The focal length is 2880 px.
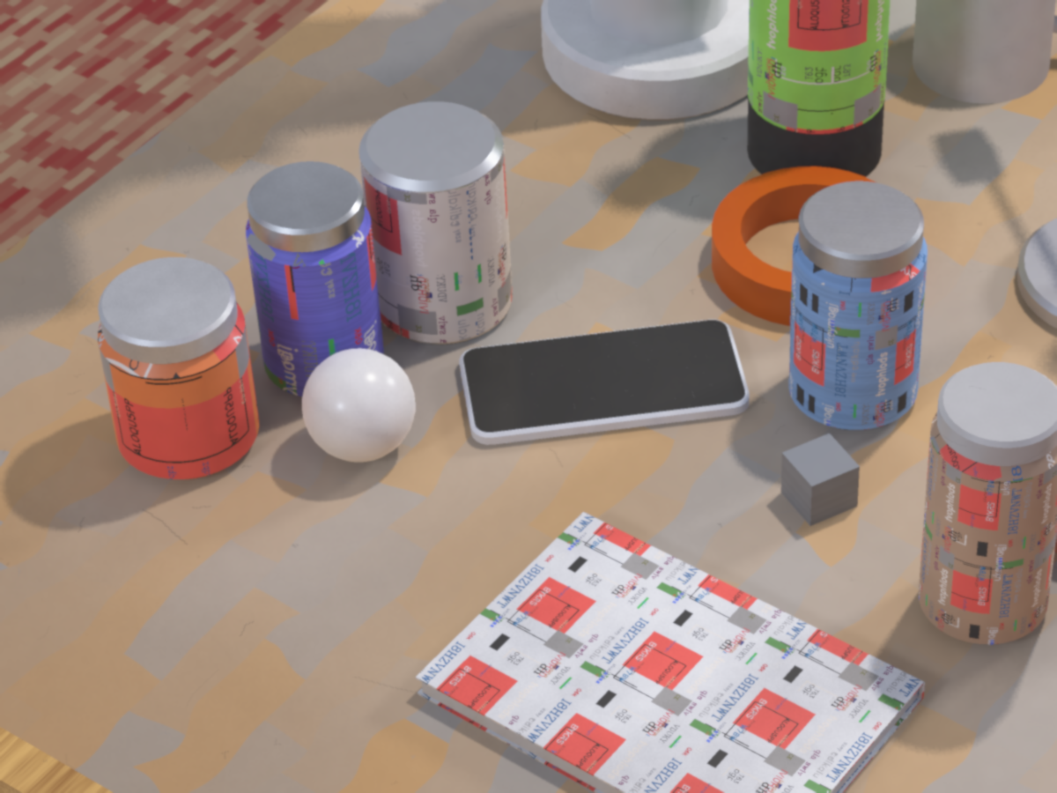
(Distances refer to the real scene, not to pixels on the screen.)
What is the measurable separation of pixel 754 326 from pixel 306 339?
0.24 meters

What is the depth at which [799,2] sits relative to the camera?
1.52 metres

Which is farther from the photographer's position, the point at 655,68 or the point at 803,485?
the point at 655,68

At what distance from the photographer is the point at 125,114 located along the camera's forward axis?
3.20m

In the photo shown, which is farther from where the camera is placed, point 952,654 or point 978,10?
point 978,10

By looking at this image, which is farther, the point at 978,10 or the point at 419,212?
the point at 978,10

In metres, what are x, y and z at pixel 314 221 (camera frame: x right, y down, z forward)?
(-0.105, -0.086, 1.417)

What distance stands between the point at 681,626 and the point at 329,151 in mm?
429

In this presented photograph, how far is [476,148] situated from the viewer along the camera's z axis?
1462mm

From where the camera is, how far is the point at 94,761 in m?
1.32

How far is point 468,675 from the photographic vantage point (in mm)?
1330

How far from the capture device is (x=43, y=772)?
112.7 centimetres

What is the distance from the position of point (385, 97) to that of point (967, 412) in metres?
0.53

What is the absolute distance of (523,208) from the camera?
63.01 inches

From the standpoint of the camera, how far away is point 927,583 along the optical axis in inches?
52.79

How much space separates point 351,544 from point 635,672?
0.17m

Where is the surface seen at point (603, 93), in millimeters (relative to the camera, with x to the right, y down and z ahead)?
(43, -173, 1648)
